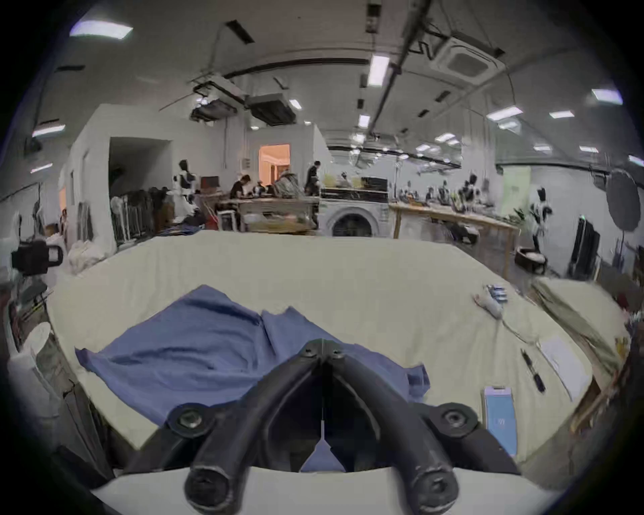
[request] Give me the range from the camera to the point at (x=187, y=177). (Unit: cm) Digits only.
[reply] 302.0
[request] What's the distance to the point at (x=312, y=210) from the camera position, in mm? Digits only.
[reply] 1774
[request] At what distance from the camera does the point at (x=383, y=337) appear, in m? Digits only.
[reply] 0.375
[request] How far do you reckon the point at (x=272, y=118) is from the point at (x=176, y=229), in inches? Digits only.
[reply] 222.6
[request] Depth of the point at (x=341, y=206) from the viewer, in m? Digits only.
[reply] 1.543
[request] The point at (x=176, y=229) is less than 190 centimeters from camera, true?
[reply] Yes.
